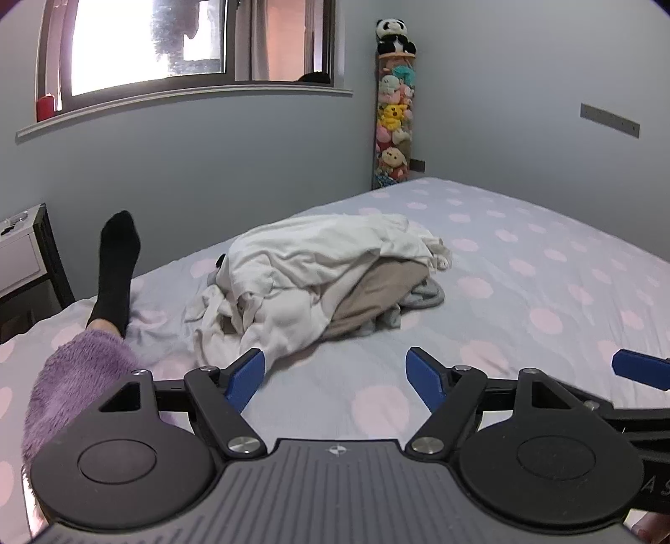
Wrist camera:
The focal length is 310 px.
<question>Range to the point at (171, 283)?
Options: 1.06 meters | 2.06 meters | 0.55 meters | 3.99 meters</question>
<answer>0.55 meters</answer>
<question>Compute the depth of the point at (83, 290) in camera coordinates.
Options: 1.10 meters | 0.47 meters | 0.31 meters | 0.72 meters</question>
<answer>1.10 meters</answer>
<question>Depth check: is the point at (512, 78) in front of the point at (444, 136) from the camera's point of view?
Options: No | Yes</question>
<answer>Yes</answer>
